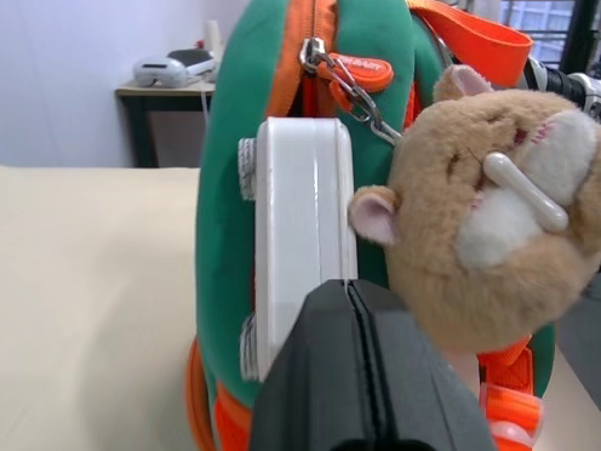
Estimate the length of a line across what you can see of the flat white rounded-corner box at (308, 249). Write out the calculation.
Physical size ~ 2.5 cm
Edge pixels: (256, 249), (355, 249)
Size in pixels = 355 - 256 = 99 px
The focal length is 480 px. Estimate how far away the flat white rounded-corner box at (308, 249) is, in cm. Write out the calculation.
Distance = focal length * physical size / size in pixels = 480 * 2.5 / 99 = 12.1 cm
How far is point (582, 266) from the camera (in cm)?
12.1
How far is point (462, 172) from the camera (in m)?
0.12
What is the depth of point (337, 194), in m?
0.12
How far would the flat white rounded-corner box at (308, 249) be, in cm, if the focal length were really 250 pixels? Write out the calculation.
Distance = focal length * physical size / size in pixels = 250 * 2.5 / 99 = 6.3 cm
